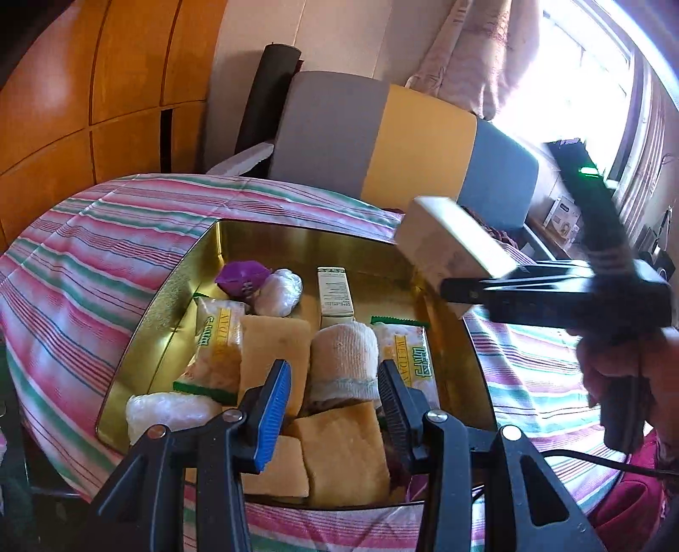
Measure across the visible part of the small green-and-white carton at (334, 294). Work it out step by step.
Real size ≈ 3.2 cm
Edge pixels: (319, 298), (350, 292)
Apparent size = sqrt((350 - 319)^2 + (298 - 292)^2) = 32 px
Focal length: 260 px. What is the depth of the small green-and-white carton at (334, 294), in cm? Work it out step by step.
Depth = focal length * real size / apparent size = 260 * 3.2 / 32 = 26.0 cm
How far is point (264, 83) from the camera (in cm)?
78.9
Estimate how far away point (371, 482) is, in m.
0.132
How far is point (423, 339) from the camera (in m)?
0.235
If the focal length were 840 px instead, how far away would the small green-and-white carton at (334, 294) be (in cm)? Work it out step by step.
Depth = focal length * real size / apparent size = 840 * 3.2 / 32 = 84.0 cm
